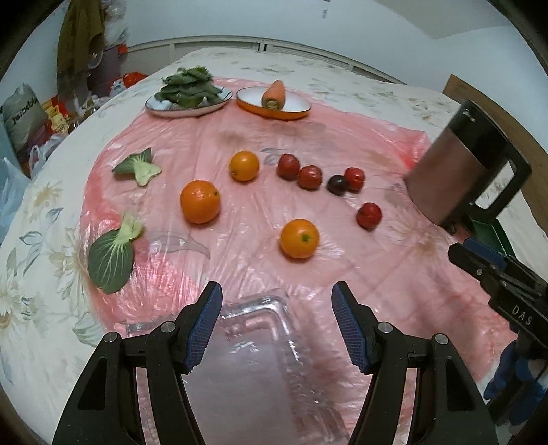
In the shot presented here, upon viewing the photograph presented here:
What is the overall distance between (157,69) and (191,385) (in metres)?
2.200

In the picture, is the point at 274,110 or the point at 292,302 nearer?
the point at 292,302

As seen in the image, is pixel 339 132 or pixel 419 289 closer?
pixel 419 289

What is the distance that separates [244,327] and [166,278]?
8.2 cm

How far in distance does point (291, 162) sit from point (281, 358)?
0.223 m

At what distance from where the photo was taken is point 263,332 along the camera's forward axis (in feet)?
0.522

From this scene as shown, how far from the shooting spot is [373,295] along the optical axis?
190mm

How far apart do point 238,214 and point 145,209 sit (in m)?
0.107

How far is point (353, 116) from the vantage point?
0.462 metres

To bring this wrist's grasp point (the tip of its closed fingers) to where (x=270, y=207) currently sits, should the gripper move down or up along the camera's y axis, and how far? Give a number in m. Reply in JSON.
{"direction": "up", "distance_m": 0.061}

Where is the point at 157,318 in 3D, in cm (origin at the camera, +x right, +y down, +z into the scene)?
(-10.0, 7.4, 14.6)

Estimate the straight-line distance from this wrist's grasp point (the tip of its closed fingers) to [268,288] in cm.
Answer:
5.9

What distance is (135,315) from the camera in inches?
5.59

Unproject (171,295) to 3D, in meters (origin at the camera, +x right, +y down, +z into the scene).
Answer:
(-0.091, 0.057, 0.162)

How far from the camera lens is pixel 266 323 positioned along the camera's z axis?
0.163 metres

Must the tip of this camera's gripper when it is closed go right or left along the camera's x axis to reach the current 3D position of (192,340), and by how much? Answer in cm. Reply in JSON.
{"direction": "left", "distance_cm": 3.2}

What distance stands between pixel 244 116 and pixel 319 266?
0.309 meters

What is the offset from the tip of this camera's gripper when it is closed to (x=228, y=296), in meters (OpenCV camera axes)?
(-0.040, 0.023, 0.045)

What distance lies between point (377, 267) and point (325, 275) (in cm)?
6.6

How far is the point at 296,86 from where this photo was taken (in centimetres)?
55.1

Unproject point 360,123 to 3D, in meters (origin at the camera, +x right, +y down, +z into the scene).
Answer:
(0.209, -0.264, 0.438)

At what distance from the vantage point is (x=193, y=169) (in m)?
0.242

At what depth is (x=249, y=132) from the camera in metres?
0.315

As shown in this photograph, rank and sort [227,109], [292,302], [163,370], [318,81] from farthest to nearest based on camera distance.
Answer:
[318,81]
[227,109]
[292,302]
[163,370]

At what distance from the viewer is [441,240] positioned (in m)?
0.275

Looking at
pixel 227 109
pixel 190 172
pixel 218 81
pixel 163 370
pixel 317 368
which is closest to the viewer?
pixel 163 370
